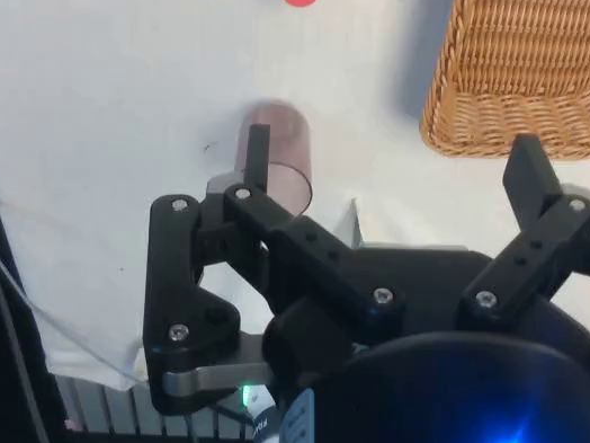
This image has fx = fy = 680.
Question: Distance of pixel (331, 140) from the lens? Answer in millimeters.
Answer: 656 mm

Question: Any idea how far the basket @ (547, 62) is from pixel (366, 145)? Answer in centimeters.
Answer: 17 cm

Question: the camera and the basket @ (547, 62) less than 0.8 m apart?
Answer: yes

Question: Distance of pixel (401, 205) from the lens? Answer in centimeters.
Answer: 71 cm

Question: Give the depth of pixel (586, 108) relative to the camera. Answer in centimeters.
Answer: 60 cm

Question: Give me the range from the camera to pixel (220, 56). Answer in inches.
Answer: 24 in

